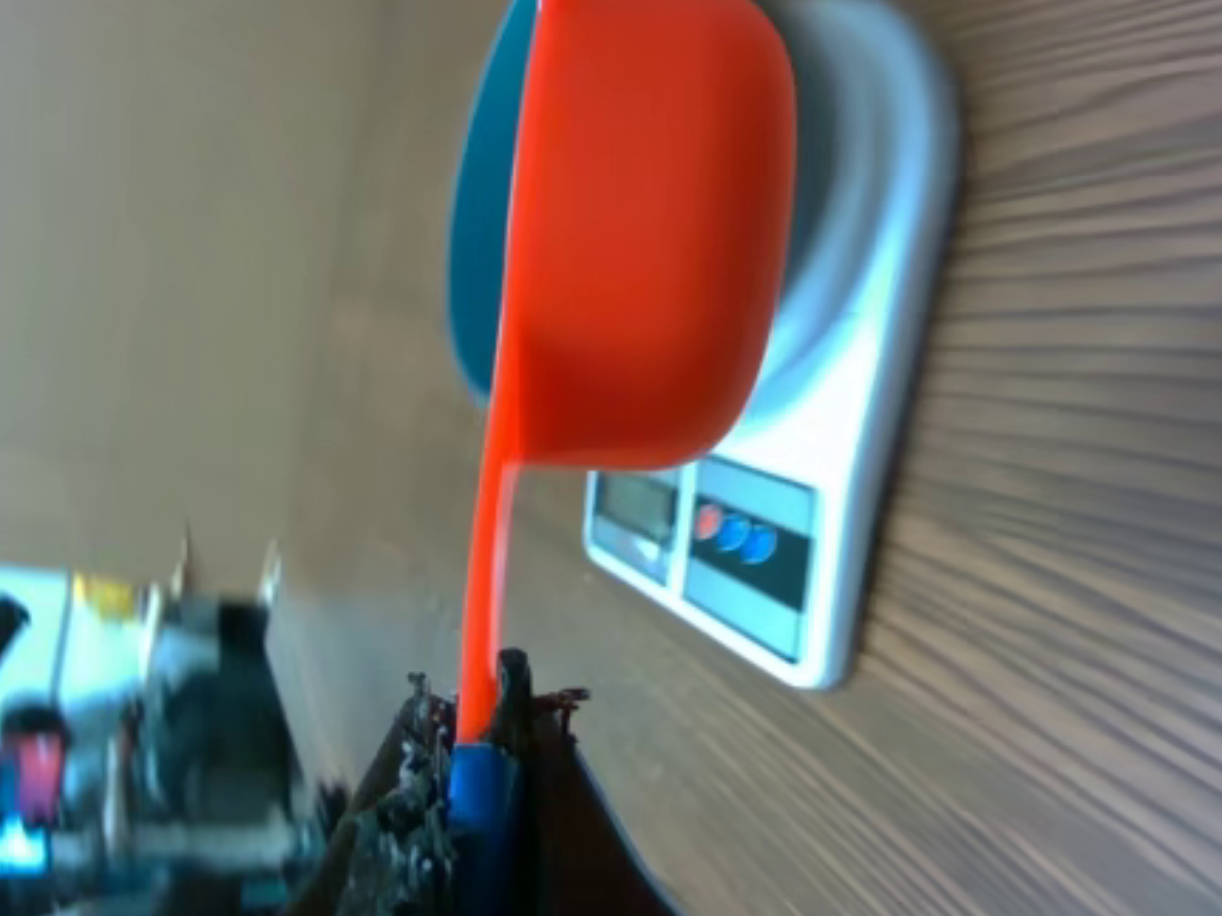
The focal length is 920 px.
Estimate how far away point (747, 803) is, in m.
0.310
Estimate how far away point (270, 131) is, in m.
1.009
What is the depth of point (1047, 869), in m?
0.214
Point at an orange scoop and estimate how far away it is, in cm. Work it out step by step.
Position in the image: (656, 163)
Edges: (498, 349), (752, 380)
Span in the image = √((752 − 498)² + (380 − 349)²) = 256 px
Physical span ≈ 2.8 cm
Distance = focal length × physical span ÷ span in the image = 920 × 2.8 ÷ 256 = 10.1 cm
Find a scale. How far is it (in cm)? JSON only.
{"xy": [730, 537], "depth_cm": 31.2}
